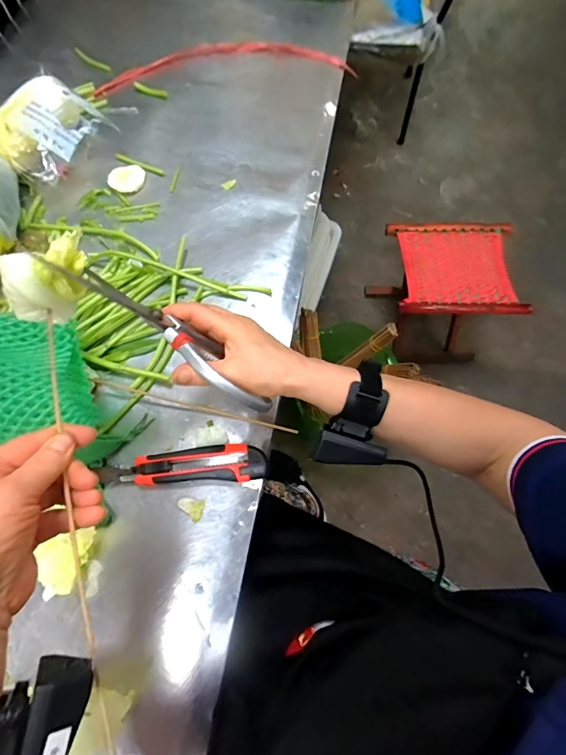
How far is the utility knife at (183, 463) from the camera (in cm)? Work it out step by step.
Opposite edges: (98, 470), (268, 462)
Real size across the view ≈ 18.4 cm
Size in the image = √((268 - 98)² + (470 - 462)²) = 170 px
Focal length ≈ 400 px
Depth = focal length · real size / size in the image = 400 · 18.4 / 170 = 43.3 cm
